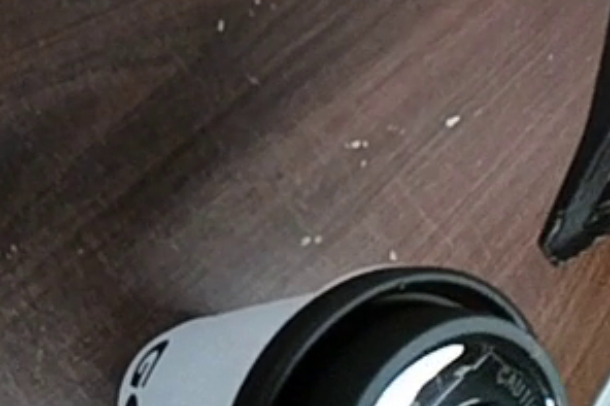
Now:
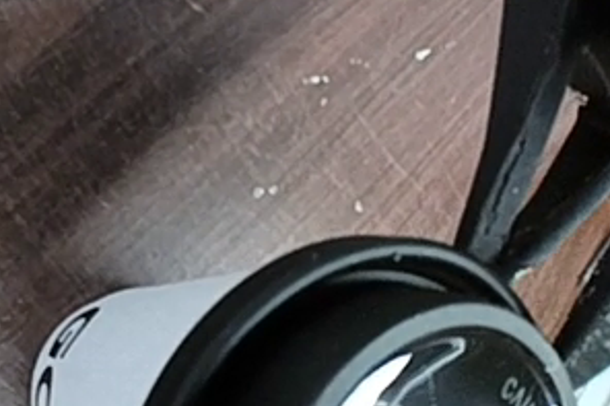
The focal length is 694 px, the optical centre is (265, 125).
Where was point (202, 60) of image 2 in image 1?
[258, 126]
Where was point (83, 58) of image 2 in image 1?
[158, 123]
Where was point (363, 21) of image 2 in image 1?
[399, 92]
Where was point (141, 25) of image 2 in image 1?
[206, 96]
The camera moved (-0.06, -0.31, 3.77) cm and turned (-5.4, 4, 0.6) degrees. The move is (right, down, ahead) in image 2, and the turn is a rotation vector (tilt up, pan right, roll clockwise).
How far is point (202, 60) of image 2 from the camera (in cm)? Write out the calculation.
Same point in image 1: (258, 126)
Lens distortion: small
With the camera's turn undone = (258, 126) rotated by (5.4, -4, -0.6) degrees = (209, 61)
Parallax in x = 209 - 202 = 7 px, too small to triangulate
Depth by eye ~ 22.9 cm
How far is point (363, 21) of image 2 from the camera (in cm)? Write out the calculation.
Same point in image 1: (399, 92)
Lens distortion: small
With the camera's turn undone = (399, 92) rotated by (5.4, -4, -0.6) degrees = (350, 26)
Parallax in x = 350 - 363 = -13 px
Pixels from centre = 350 - 265 = 85 px
Depth = (focal length * move right - pixels from centre * move ahead) / parallax = (694 * (-0.06) - 85 * 3.77) / (-13) = (-41.64 - 320.45) / (-13) = -362.09 / (-13) = 27.9 cm
